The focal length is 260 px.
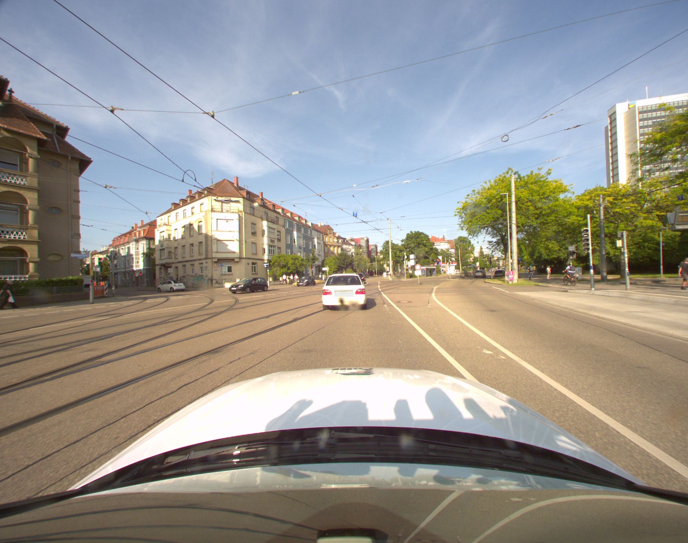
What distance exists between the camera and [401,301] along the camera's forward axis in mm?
13188

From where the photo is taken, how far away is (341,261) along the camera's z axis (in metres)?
65.6

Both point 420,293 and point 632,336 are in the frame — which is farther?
point 420,293

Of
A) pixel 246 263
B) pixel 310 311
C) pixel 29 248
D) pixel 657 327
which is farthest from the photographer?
pixel 246 263

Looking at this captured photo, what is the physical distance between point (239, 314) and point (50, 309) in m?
13.4

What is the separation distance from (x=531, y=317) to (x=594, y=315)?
79.0 inches

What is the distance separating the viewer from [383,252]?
70667 mm

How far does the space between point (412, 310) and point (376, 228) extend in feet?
44.0

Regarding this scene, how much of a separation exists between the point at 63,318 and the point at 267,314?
8505mm

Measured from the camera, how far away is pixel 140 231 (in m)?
59.0

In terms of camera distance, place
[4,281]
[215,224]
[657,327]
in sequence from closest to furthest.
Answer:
[657,327] < [4,281] < [215,224]

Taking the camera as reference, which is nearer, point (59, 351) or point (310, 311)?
point (59, 351)

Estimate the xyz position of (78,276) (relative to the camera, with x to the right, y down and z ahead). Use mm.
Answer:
(-22544, 520, 21457)

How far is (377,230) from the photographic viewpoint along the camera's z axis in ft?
74.5

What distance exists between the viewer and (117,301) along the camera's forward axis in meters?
18.3

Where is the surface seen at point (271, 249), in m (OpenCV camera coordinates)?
(-14.55, -3.86, 48.78)

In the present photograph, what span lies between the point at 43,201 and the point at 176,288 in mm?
13881

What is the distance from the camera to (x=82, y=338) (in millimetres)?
6617

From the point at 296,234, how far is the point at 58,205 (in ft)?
129

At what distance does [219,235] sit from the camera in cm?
3981

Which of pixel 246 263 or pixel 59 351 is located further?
pixel 246 263

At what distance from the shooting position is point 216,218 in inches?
1566

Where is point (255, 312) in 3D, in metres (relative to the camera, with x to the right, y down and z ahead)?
(-3.78, 1.69, 10.46)
